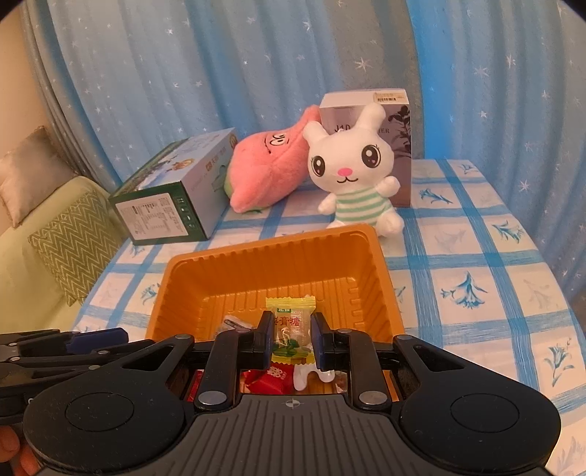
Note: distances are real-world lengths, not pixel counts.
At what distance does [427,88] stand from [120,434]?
66.6 cm

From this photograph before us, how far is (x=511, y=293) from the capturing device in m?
0.27

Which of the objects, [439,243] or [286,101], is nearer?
[439,243]

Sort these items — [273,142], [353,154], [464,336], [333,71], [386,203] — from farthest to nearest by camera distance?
[333,71] → [273,142] → [386,203] → [353,154] → [464,336]

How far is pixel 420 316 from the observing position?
289mm

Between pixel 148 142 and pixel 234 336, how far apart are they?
1.09 meters

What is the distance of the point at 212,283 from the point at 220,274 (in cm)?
2.3

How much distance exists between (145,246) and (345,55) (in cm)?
56.8

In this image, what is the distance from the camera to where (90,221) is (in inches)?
37.45

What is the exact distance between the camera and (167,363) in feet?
0.23

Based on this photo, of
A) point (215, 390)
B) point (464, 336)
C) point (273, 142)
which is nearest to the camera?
point (215, 390)

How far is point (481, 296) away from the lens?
28.1 cm

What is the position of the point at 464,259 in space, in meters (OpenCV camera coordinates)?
(0.239, 0.008, 0.327)

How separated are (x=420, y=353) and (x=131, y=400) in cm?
8.5

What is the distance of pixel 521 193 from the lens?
1.597 ft

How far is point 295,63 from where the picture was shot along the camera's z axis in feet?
1.80

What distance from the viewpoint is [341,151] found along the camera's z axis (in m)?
0.33

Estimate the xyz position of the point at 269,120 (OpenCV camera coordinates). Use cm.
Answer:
(-6.0, -35.2, 66.1)

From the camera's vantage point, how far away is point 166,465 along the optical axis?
3.4 centimetres

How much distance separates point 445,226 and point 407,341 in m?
0.36

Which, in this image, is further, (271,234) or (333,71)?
(333,71)

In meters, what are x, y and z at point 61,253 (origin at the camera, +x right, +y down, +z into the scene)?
(-0.951, -0.002, 0.830)

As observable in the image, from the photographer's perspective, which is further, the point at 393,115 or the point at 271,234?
the point at 271,234
